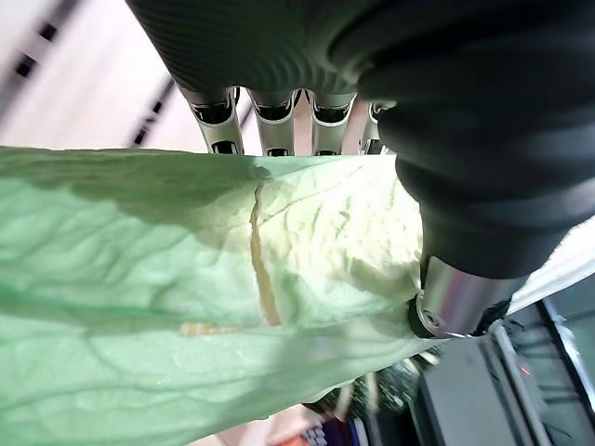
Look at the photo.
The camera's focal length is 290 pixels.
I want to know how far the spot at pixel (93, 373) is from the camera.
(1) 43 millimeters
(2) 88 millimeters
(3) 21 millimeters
(2)
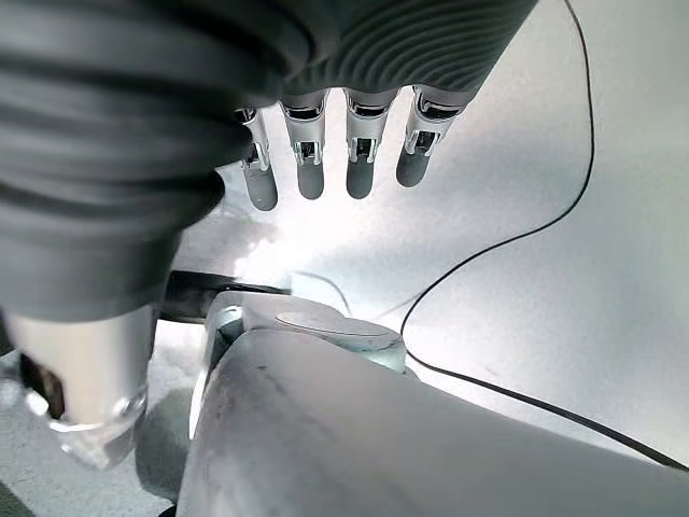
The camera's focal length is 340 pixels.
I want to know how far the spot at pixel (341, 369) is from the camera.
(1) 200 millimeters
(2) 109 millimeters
(2)
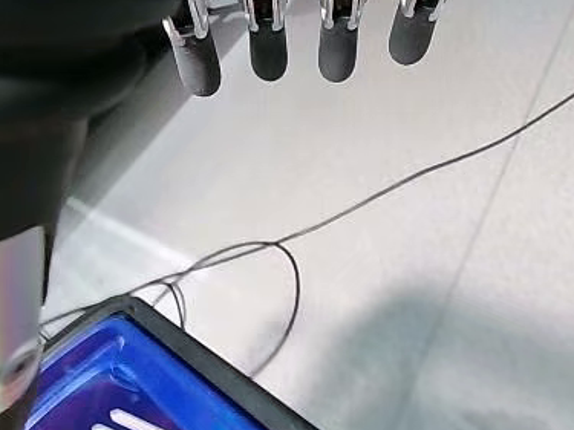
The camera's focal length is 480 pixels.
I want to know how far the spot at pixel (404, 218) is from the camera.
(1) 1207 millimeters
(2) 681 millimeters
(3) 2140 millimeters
(2)
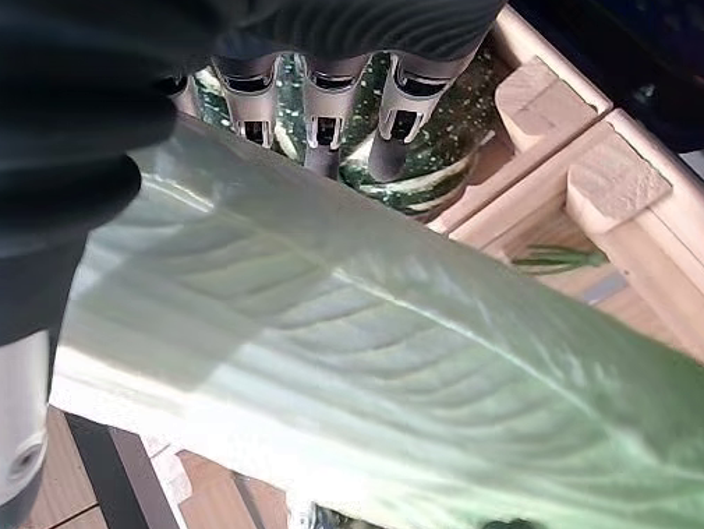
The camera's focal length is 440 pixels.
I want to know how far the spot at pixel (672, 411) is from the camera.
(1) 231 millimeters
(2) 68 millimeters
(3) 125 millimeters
(3)
